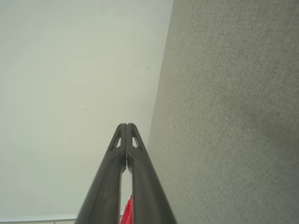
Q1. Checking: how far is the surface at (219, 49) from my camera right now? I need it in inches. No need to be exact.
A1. 7 inches

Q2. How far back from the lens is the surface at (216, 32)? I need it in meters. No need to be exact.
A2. 0.17 meters

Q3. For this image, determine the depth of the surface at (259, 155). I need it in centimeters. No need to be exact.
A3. 13 centimeters

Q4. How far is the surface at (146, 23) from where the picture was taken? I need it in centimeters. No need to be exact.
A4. 46 centimeters

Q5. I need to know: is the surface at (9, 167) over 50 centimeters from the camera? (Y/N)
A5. Y

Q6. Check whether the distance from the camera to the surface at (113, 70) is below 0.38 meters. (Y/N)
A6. N

